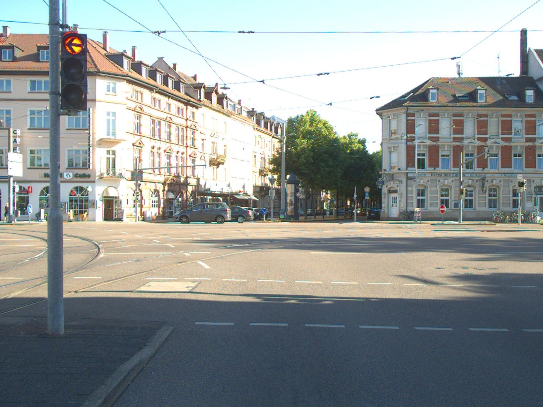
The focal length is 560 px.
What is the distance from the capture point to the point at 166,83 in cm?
7180

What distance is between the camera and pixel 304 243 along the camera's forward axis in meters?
19.8

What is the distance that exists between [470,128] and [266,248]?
45.6 metres

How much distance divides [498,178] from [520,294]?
169 ft

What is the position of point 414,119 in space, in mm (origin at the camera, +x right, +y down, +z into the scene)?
(14694, -8281, 57469)

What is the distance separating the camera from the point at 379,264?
45.7 ft

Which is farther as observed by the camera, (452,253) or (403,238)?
(403,238)

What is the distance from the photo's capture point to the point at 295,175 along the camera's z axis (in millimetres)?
65413

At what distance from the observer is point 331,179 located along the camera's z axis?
7509 cm

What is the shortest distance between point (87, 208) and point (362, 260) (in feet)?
167

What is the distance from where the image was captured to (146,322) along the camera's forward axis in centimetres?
699

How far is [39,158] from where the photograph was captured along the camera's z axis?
5830cm

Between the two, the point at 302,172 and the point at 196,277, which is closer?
the point at 196,277

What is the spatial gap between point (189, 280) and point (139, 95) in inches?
2169

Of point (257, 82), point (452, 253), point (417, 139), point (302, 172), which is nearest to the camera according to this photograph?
point (452, 253)

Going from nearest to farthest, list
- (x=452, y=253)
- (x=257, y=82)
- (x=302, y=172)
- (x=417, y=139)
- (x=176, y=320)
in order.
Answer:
(x=176, y=320) < (x=452, y=253) < (x=257, y=82) < (x=417, y=139) < (x=302, y=172)

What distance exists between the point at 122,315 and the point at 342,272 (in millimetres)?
5889

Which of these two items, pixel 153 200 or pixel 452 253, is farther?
pixel 153 200

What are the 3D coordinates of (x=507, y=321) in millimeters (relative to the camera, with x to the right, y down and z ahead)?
(3139, 1500, 7409)

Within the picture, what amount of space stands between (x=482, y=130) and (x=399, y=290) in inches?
2053

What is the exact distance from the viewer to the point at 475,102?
57.6 meters

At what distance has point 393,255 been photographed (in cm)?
1608

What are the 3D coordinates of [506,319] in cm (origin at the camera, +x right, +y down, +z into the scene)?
(316, 149, 750)
